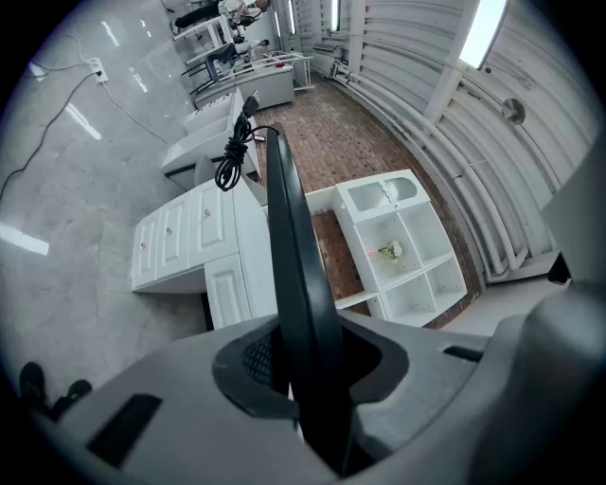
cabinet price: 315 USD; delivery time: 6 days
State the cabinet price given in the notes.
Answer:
The cabinet price is given as 315 USD.
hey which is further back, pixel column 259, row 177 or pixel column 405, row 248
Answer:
Pixel column 259, row 177 lies farther out.
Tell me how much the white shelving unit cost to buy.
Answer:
Can't tell from the photo.
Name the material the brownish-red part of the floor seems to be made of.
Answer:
Wood, or a wood-look covering
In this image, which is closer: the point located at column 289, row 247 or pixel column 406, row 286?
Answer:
The nearer one is the point located at column 289, row 247.
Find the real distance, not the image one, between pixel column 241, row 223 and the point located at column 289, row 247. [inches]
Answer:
Somewhere around 19.6 inches.
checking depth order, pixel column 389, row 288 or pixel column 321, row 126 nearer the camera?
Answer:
Pixel column 389, row 288 is the nearer one.
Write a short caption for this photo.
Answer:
A fisheye view looks down on white cabinets and shelving in a workshop-like room with a shiny grey floor.
